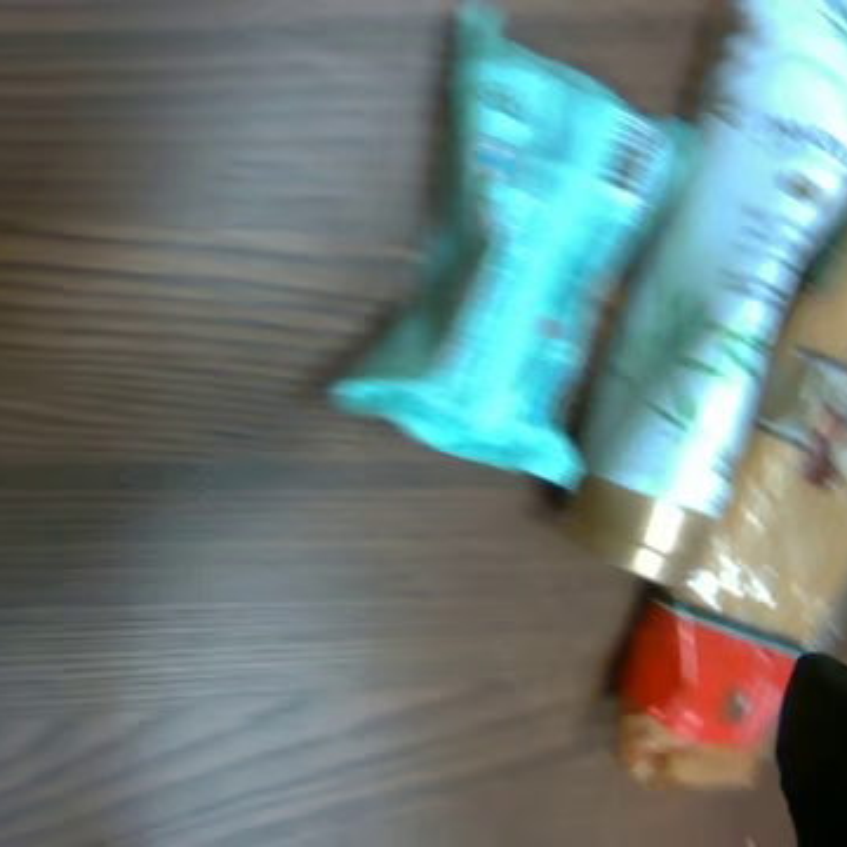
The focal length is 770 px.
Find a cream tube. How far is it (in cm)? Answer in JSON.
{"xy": [827, 71], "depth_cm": 23.4}
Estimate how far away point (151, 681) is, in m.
0.265
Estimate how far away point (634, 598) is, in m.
0.309
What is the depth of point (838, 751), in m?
0.080
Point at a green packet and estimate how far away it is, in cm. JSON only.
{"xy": [565, 163], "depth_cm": 22.0}
